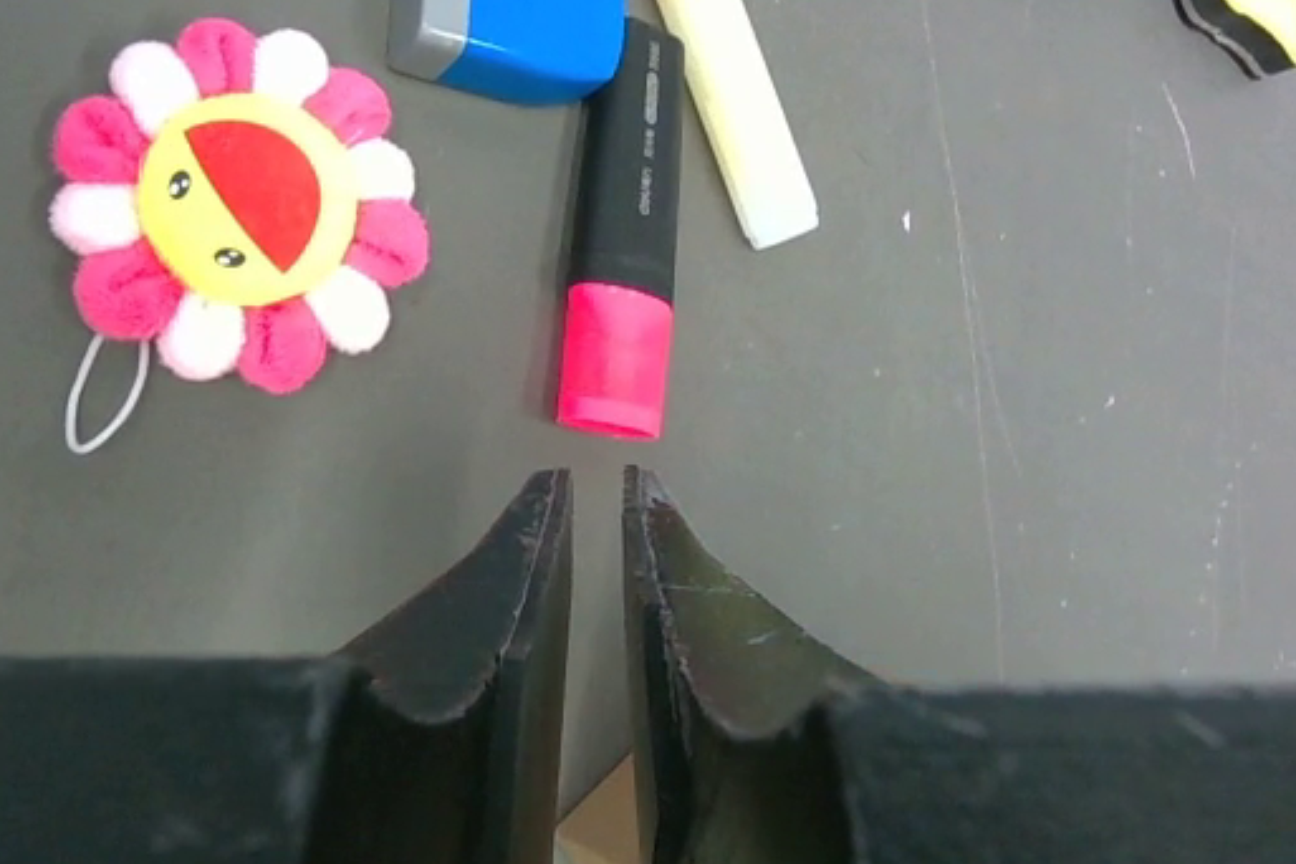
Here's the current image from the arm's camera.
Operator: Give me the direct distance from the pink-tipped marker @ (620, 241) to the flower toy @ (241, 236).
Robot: 87mm
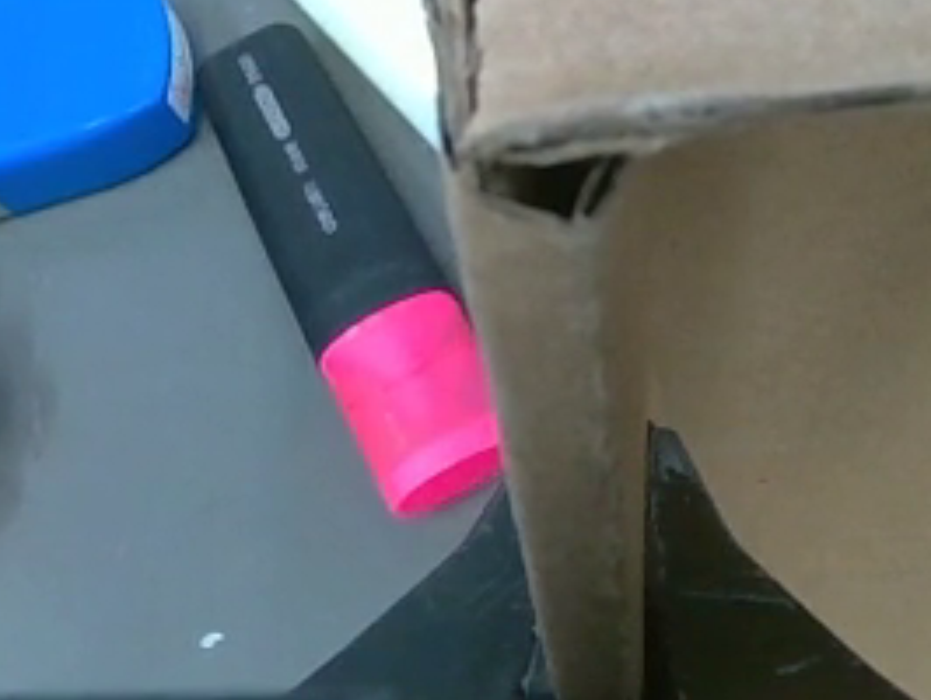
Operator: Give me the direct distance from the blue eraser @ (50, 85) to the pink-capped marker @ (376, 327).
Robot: 86mm
